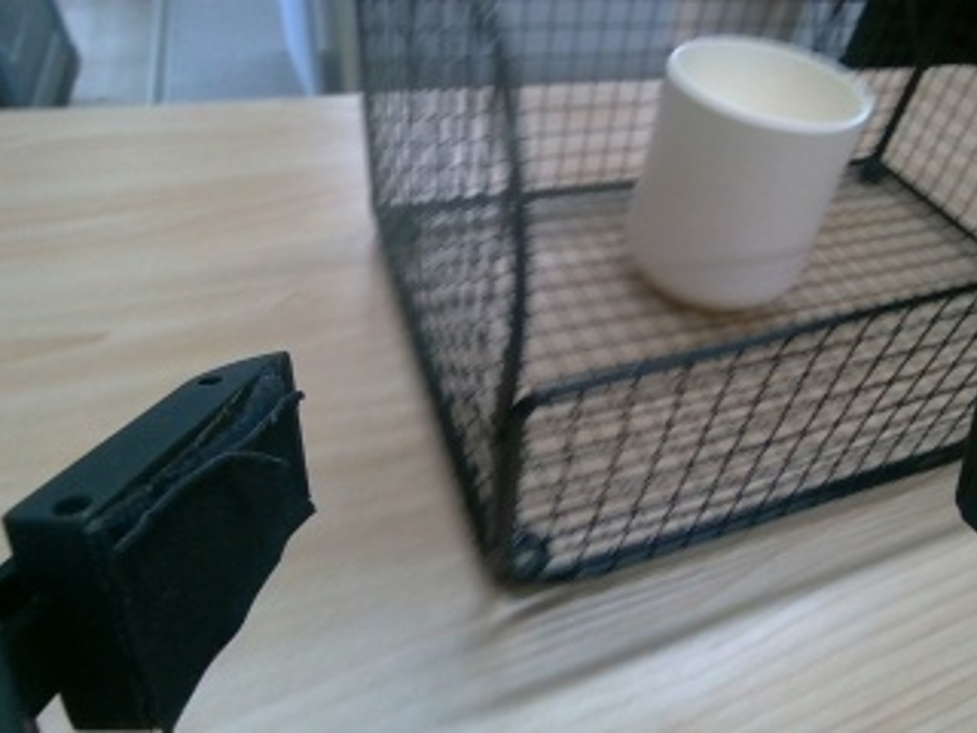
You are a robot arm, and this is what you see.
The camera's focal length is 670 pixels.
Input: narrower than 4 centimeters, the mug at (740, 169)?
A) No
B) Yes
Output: A)
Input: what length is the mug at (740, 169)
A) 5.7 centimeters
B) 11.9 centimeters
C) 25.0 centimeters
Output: B)
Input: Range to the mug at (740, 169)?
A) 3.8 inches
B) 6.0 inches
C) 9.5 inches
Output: C)
